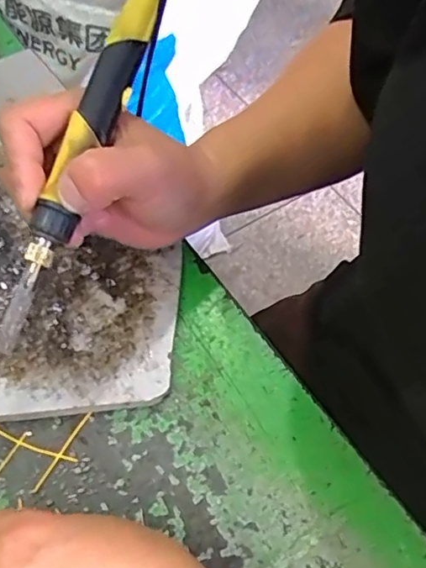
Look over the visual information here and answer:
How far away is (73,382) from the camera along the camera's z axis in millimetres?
299

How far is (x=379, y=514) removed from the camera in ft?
0.946

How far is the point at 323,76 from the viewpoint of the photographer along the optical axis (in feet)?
1.165

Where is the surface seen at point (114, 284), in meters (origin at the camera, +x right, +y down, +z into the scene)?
(-0.059, 0.002, 0.334)

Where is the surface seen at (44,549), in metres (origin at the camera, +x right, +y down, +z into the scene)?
(-0.064, 0.100, 0.203)

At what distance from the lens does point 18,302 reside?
0.248m

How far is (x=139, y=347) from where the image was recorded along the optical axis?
0.314 m

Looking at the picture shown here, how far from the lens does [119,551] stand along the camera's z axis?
0.690 ft

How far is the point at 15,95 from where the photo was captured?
419mm

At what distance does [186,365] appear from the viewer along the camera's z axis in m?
0.323

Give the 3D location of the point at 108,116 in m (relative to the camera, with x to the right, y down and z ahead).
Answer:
(-0.047, -0.072, 0.259)

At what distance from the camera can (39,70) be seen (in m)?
0.437
